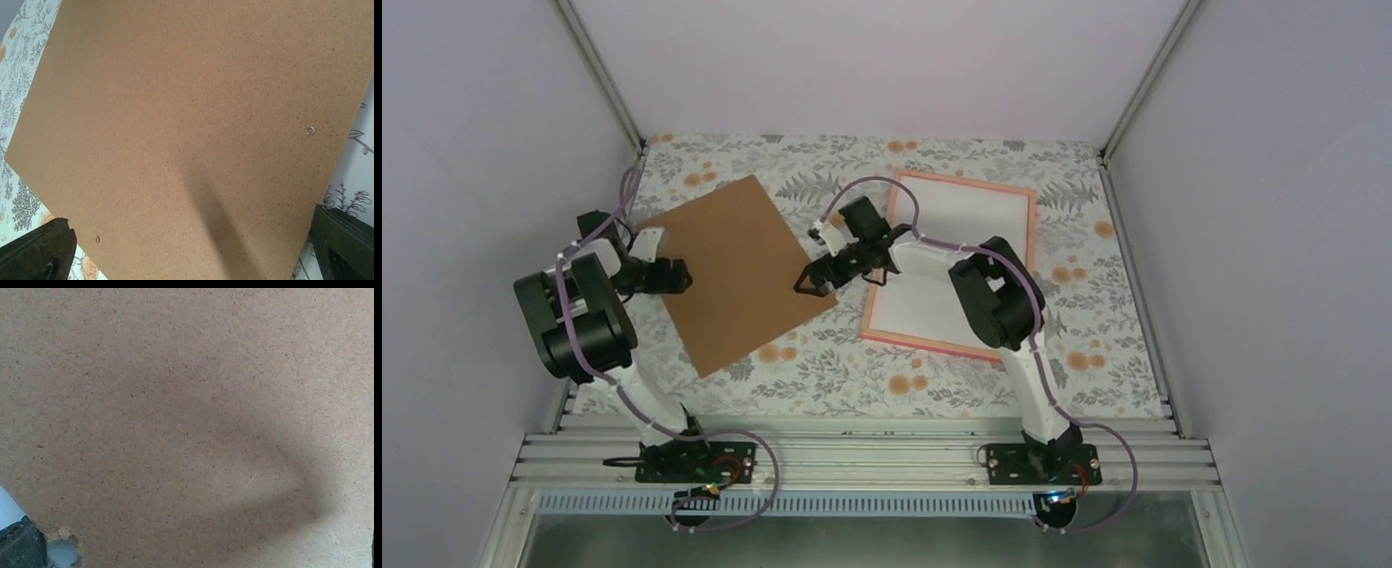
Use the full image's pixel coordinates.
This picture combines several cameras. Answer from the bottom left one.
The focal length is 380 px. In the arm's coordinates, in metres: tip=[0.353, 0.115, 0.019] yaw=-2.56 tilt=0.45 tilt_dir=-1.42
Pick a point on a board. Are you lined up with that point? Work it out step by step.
Board: pixel (222, 327)
Where the gripper would land: (198, 522)
Error right in the image ≈ 0.008 m
Error up in the image ≈ 0.056 m
Image right, in the arm's axes = (cos(yaw), sin(yaw)) = (cos(-2.56), sin(-2.56)) = (-0.836, -0.549)
Image up, in the arm's axes = (-sin(yaw), cos(yaw)) = (0.549, -0.836)
Move = error right × image right + error up × image up = 0.008 × (-0.836, -0.549) + 0.056 × (0.549, -0.836) = (0.024, -0.051) m
Goal = tip + move = (0.353, 0.115) + (0.024, -0.051) = (0.377, 0.064) m
Length of the move = √(0.024² + (-0.051)²) = 0.056 m
Lined up (within 0.02 m)? 0.056 ≥ 0.02, so no
